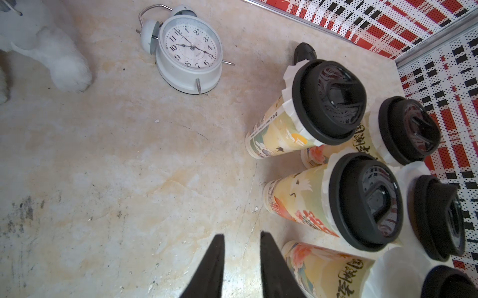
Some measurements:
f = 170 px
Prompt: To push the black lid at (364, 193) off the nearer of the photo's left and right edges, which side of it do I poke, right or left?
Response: Left

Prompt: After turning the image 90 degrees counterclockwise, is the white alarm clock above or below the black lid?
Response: Below

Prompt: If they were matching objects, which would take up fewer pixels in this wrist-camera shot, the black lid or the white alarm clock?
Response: The white alarm clock

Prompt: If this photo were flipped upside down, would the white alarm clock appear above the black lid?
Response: No

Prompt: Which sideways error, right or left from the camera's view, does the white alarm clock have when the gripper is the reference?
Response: Left

